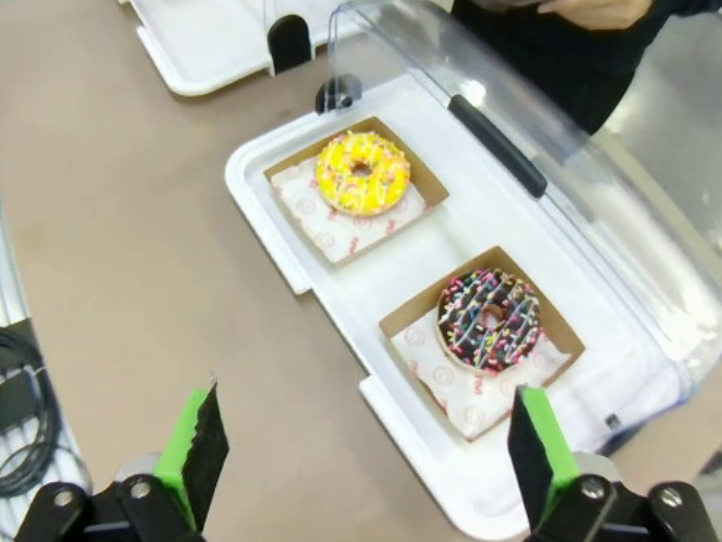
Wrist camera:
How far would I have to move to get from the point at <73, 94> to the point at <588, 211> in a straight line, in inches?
About 25.3 inches.
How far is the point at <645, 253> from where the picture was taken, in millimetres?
About 312 millimetres.
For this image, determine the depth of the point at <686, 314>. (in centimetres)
About 29.2 centimetres.
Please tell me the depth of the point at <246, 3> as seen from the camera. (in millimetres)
About 687 millimetres.
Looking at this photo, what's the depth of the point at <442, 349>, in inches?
About 18.4 inches.
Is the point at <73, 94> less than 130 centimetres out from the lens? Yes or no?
Yes.
